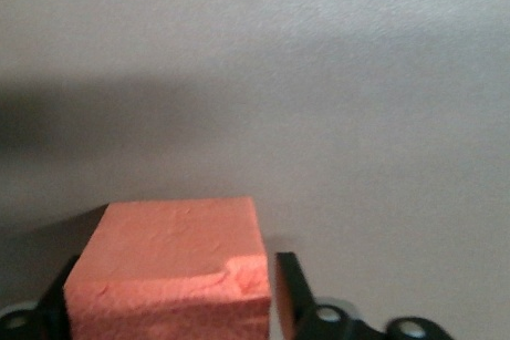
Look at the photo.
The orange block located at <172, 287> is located 4.8 cm from the end effector's fingertips.
